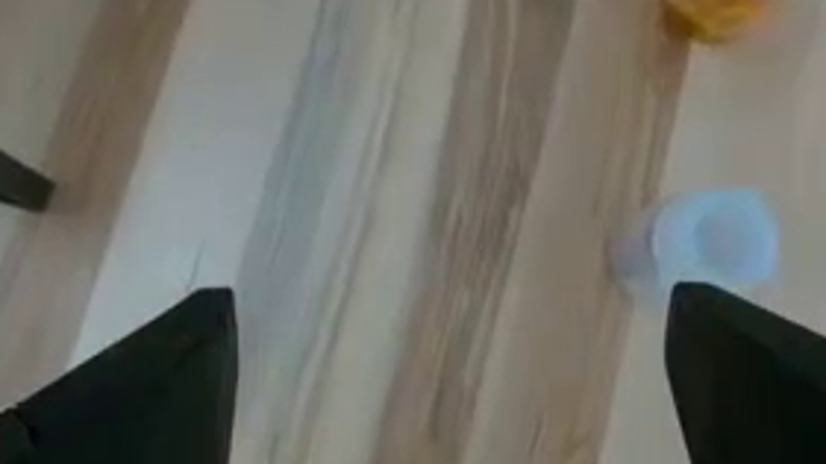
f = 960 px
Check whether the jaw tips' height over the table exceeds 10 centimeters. Yes.
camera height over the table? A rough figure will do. 32 centimeters.
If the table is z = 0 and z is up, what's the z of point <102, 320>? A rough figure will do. 0 centimeters.
